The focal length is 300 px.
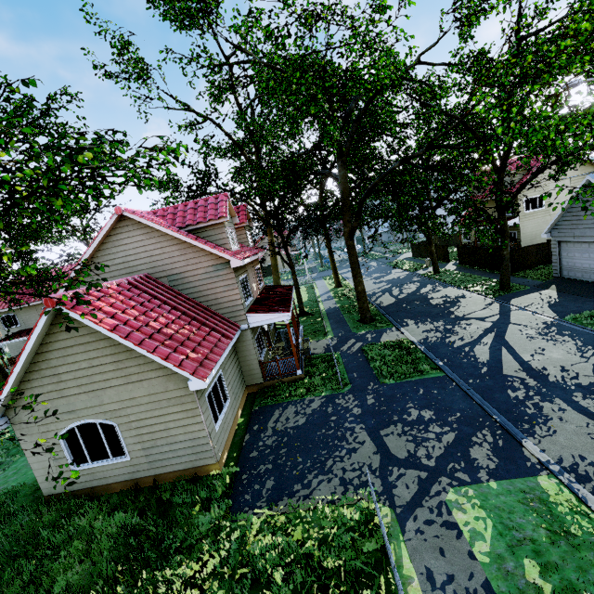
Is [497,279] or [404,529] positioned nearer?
[404,529]

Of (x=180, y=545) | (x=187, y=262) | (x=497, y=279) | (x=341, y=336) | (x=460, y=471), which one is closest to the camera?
(x=180, y=545)

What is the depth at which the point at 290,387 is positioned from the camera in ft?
46.1

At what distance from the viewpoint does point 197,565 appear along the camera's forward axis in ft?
21.8

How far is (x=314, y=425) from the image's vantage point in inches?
429

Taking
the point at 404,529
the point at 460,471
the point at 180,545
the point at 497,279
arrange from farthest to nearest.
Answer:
the point at 497,279 → the point at 460,471 → the point at 180,545 → the point at 404,529

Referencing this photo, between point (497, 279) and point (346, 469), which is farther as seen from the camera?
point (497, 279)

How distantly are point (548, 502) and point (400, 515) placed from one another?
3.27 m

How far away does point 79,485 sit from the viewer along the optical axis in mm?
9773

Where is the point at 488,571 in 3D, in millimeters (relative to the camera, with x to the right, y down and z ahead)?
(3632, 5198, 5629)

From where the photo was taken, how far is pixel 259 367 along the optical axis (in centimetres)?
1426

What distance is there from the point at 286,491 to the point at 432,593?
13.0 ft

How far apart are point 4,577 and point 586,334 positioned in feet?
71.4

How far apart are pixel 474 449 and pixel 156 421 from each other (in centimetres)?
949

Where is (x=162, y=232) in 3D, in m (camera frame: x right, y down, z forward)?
(-5.88, -2.83, 13.02)

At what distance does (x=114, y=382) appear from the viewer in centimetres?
905

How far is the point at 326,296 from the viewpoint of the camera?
32.2 meters

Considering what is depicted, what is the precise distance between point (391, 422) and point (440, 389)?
2.82 m

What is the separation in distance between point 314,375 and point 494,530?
8837 mm

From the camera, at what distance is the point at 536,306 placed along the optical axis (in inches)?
680

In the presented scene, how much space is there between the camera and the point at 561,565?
5.50m

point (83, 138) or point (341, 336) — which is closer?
point (83, 138)

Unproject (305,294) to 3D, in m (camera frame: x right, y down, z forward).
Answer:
(1.05, -0.28, 35.44)
